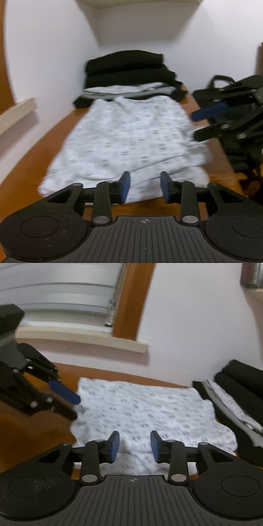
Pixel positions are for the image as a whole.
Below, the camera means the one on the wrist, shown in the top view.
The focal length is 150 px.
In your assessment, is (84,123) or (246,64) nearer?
(84,123)

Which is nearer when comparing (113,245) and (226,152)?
(113,245)

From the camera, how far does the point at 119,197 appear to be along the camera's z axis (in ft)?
0.277

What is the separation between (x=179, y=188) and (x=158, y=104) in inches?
10.81

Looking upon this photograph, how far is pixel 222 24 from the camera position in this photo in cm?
50.8

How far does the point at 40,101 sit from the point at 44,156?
0.155 m

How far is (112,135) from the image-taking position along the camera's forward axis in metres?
0.265

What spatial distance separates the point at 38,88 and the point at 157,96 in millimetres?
309

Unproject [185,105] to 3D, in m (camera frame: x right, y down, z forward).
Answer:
(0.162, -0.082, 0.436)

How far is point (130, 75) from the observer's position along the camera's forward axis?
1.581ft

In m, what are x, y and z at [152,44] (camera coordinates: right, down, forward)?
(0.089, -0.412, 0.630)

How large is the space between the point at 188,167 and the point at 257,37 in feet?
2.874

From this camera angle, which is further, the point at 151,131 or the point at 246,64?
the point at 246,64

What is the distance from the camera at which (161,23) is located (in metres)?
0.571

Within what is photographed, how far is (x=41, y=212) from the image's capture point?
5.6 cm

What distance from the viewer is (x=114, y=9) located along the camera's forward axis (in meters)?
0.555

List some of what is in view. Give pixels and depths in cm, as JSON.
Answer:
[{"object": "white patterned garment", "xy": [130, 137], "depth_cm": 25.3}, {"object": "wooden tabletop", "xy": [31, 153], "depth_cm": 28.5}]

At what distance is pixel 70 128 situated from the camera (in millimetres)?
367
